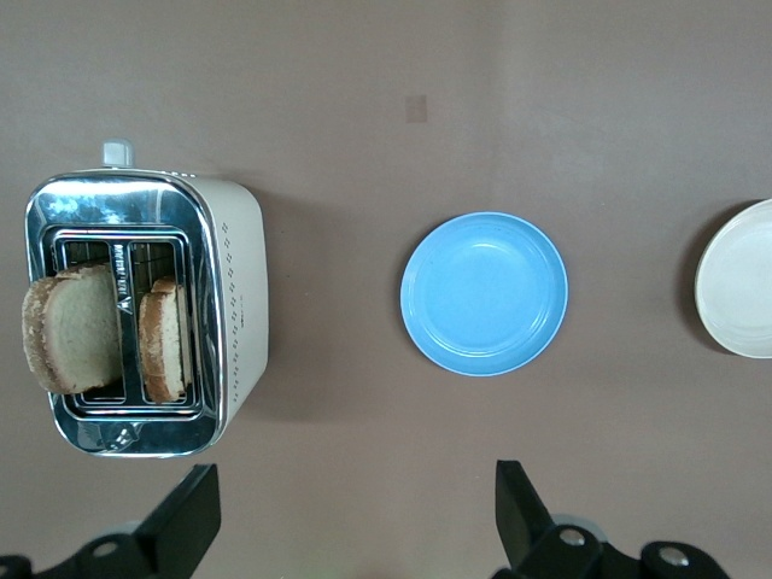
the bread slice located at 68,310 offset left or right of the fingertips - 24cm left
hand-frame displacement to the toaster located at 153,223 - 18cm left, then 10cm up, then 21cm forward
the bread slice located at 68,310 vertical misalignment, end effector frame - 3cm up
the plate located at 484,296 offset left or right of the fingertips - 12cm right
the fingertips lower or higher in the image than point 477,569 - higher
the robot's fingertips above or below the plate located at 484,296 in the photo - below
